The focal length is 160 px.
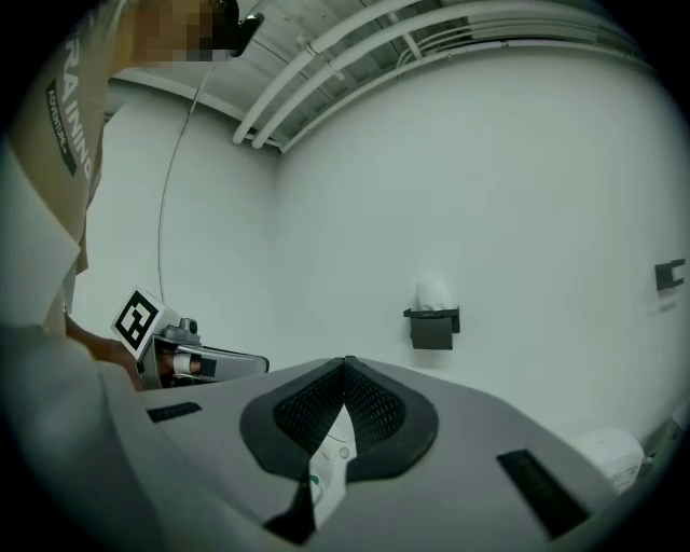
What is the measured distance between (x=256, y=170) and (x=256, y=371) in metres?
1.602

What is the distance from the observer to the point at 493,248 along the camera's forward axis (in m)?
0.426

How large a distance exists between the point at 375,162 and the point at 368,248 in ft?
1.504

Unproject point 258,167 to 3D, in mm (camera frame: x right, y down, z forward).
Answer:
(-783, -962, 1201)

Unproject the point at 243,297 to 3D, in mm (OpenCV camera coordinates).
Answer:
(-687, 149, 982)

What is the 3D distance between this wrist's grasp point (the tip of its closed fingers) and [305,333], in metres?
0.903

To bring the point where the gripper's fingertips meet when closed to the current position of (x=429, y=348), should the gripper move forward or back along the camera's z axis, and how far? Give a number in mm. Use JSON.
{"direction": "forward", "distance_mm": 348}

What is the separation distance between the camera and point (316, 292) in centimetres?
89.4

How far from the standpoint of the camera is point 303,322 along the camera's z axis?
3.101 ft

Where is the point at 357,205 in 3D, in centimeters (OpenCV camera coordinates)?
(5.9, -34.7, 77.4)

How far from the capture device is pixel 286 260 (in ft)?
3.618

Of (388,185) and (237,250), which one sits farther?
(237,250)

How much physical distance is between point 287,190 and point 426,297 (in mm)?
1284

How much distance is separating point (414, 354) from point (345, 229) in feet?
2.120

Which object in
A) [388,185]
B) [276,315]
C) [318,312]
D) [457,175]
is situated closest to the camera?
[457,175]

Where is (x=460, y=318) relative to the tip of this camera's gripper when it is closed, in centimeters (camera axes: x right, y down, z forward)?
(39.8, 9.5, 36.9)

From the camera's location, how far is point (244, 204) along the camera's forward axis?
1.076 meters

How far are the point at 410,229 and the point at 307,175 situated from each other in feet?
2.883

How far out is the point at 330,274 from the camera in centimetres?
84.4

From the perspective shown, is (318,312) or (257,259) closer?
(318,312)

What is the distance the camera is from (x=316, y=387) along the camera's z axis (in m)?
0.071

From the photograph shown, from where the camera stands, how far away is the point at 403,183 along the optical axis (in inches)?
24.94

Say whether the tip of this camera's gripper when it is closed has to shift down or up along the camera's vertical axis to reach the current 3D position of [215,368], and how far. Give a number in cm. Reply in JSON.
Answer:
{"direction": "down", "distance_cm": 4.3}

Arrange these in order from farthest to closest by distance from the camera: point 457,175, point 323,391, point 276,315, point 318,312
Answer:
1. point 276,315
2. point 318,312
3. point 457,175
4. point 323,391

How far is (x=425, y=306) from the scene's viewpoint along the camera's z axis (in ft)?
1.546

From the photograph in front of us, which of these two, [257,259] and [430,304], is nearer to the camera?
[430,304]

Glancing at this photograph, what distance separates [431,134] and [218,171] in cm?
140.7
